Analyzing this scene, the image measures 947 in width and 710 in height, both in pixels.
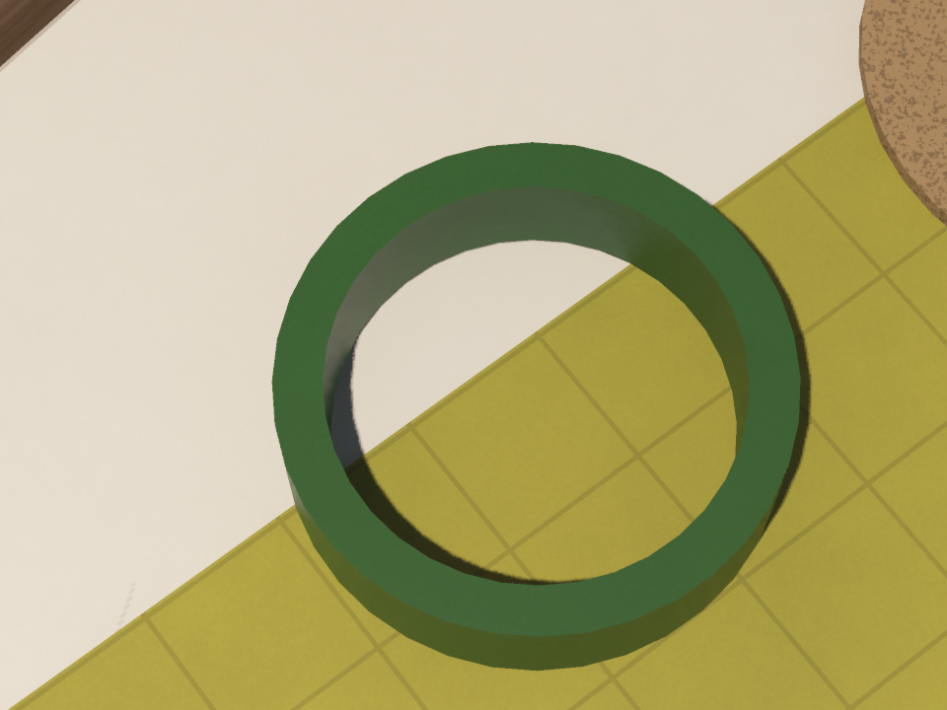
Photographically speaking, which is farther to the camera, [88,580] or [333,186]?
[333,186]

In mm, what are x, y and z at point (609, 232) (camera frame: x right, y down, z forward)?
(26, -23, 453)

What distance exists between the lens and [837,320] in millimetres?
457

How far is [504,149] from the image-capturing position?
44.4 centimetres

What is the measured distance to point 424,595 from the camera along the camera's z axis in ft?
1.35

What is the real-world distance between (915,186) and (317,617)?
0.14 m

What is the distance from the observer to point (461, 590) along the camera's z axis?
41.3cm

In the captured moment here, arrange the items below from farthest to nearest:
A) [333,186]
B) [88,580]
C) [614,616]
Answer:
[333,186] → [88,580] → [614,616]

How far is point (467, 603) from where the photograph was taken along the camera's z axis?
16.22 inches

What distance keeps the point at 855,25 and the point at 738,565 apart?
0.12 m

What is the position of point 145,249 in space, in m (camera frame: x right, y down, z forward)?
(-0.064, -0.020, 0.465)

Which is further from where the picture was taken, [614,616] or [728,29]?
[728,29]

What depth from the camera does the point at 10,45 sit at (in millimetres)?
894

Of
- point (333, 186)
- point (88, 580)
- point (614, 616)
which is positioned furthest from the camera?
point (333, 186)

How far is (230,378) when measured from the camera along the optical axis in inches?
17.91

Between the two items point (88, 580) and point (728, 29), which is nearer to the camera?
point (88, 580)

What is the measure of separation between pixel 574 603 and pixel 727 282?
0.07 m

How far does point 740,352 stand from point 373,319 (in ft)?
0.24

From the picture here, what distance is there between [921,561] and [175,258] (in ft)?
0.50

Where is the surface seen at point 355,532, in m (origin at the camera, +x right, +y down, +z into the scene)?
(-0.020, 0.031, 0.417)

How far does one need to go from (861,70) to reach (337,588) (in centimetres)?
14.6

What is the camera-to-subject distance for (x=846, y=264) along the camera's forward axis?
461 mm

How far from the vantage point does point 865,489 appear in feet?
1.46
